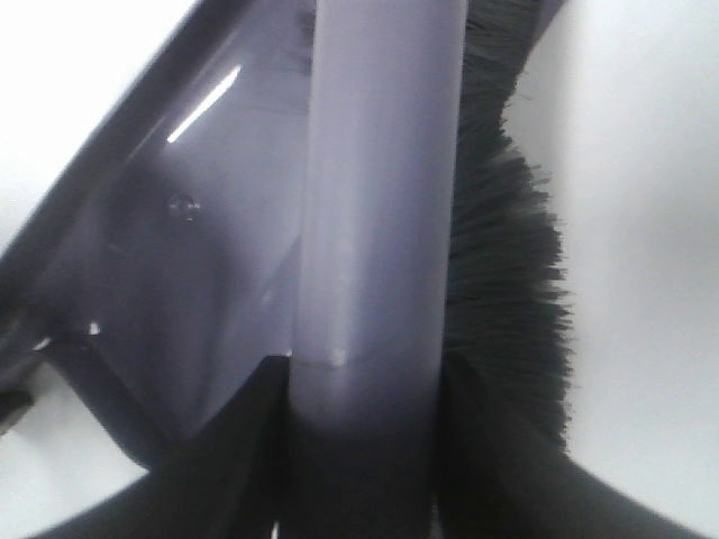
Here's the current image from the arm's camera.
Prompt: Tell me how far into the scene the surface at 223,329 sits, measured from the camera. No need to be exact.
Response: Approximately 23 centimeters.

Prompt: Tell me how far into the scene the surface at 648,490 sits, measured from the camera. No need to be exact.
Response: Approximately 17 centimeters.

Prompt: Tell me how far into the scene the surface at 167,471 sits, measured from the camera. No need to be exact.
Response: Approximately 8 centimeters.

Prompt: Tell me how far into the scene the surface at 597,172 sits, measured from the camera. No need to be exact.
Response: Approximately 17 centimeters.

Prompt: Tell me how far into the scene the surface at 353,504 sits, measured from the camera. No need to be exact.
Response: Approximately 10 centimeters.

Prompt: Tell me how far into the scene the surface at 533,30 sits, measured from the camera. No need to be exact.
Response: Approximately 18 centimeters.

